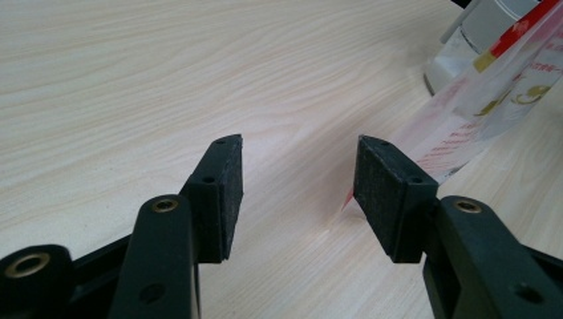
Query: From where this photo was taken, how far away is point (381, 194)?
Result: The z-distance from the camera to point (381, 194) is 9.0 centimetres.
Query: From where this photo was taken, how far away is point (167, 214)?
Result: The z-distance from the camera to point (167, 214) is 7.0 centimetres.
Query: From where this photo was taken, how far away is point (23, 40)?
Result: The z-distance from the camera to point (23, 40) is 23.3 centimetres.
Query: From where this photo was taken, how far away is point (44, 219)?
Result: The z-distance from the camera to point (44, 219) is 16.3 centimetres.
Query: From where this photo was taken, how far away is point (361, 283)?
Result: The z-distance from the camera to point (361, 283) is 18.8 centimetres.
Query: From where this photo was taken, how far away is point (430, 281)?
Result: The z-distance from the camera to point (430, 281) is 7.3 centimetres.
